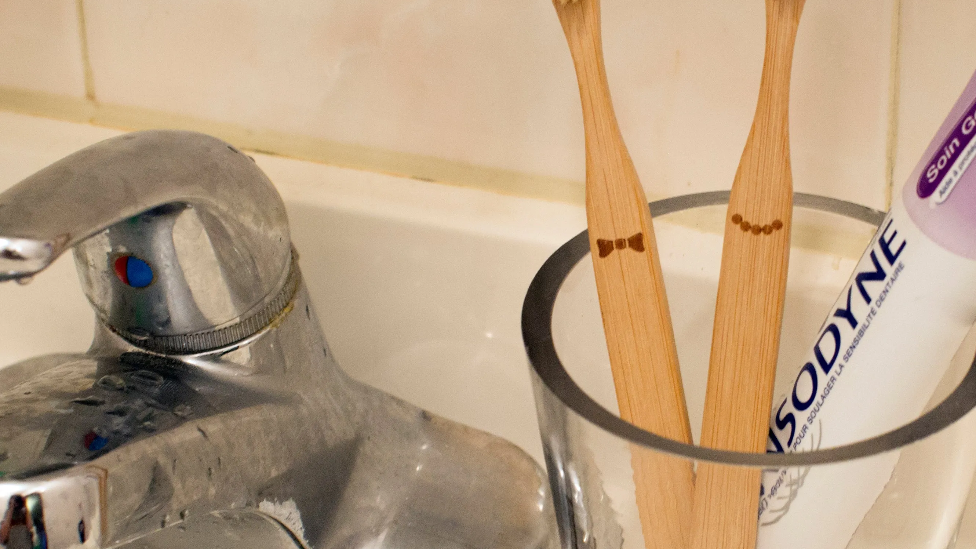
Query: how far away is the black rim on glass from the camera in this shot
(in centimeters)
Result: Around 41.9 centimetres.
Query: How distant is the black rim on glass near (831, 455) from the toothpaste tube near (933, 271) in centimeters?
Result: Around 4.6 centimetres.
